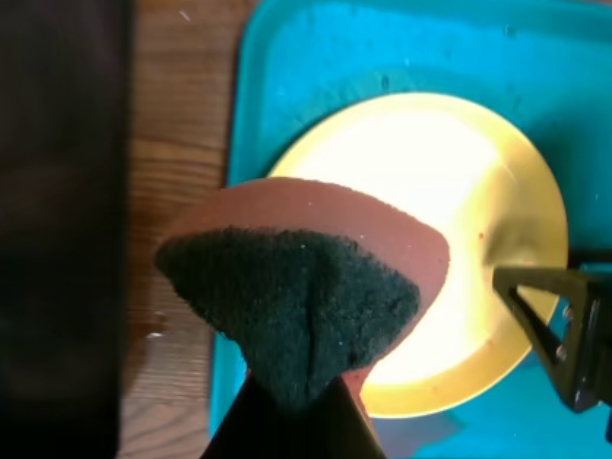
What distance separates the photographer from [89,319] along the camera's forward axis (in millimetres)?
267

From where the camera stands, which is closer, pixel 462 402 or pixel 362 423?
pixel 362 423

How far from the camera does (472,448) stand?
1.058ft

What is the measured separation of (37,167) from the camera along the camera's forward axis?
0.246 meters

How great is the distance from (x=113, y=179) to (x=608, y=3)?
0.977ft

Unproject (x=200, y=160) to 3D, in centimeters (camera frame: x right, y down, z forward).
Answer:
(-5.8, -3.8, 26.0)

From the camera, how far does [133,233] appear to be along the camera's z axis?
26.3cm

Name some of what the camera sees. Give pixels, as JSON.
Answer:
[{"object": "brown-and-green sponge", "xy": [291, 284]}]

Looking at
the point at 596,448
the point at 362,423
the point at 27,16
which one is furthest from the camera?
the point at 596,448

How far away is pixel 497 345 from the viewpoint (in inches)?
11.92

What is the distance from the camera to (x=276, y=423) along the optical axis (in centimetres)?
7.1

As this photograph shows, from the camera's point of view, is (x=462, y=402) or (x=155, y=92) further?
(x=462, y=402)

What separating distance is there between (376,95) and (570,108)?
118 mm

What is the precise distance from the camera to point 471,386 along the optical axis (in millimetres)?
301

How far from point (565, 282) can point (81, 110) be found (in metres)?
0.253

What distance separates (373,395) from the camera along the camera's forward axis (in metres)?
0.298

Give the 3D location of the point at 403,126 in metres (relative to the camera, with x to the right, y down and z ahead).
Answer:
(0.054, -0.057, 0.261)

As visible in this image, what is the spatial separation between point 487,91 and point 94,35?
21.6cm
